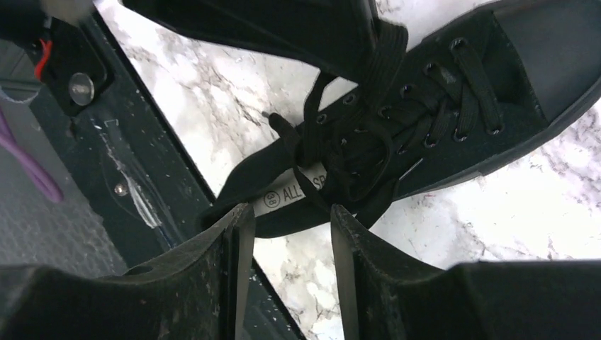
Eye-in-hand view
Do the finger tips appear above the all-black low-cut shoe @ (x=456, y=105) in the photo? No.
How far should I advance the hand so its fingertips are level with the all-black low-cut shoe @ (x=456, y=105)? 4.8 cm or so.
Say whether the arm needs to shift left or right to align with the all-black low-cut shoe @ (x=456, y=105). Right, judging by the image.
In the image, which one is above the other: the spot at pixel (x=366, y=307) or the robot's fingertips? In the image, the robot's fingertips are above the spot at pixel (x=366, y=307).
